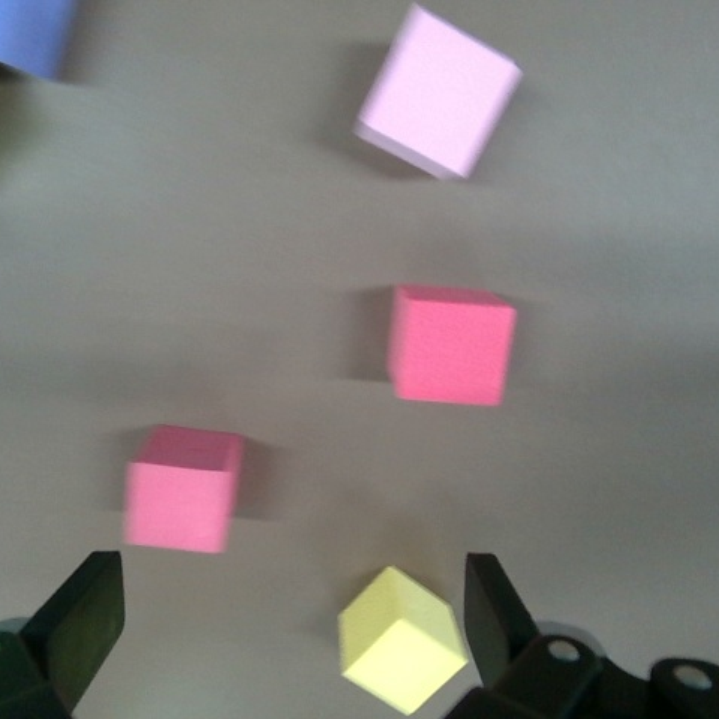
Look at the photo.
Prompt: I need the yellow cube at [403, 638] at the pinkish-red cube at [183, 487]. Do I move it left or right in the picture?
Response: left

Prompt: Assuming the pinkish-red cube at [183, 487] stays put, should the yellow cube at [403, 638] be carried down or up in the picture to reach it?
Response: up

